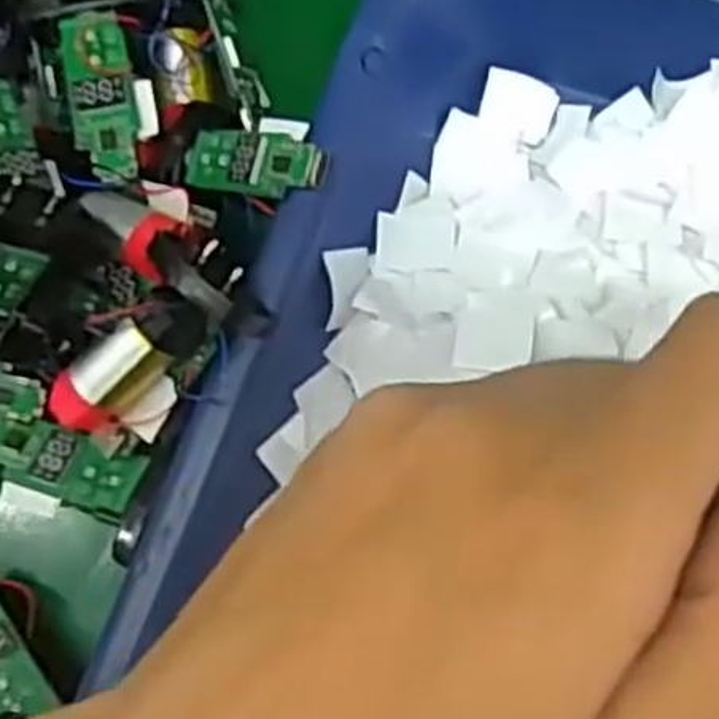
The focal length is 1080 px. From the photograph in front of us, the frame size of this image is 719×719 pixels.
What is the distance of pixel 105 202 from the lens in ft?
0.91

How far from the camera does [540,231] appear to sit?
0.900 ft

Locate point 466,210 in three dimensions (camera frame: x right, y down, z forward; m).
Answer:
(0.028, -0.039, 0.279)

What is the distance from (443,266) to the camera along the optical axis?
0.900ft

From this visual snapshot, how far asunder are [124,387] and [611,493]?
14.8cm

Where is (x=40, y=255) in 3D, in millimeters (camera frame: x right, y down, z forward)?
(-70, -24, 260)

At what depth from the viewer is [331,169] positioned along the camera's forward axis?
0.27m

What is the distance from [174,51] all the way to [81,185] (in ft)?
0.15

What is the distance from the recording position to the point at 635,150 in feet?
0.91

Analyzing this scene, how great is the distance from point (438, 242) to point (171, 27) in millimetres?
92

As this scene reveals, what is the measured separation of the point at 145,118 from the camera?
0.28 m

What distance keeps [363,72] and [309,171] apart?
0.03 meters

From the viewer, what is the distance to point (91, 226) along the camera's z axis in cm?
26.9

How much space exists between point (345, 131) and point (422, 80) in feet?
0.09

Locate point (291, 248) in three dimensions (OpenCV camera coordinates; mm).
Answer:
(-15, -27, 266)

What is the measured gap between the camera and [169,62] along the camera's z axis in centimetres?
29.6

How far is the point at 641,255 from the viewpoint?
26.9 centimetres

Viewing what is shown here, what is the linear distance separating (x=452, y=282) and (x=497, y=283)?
11 millimetres
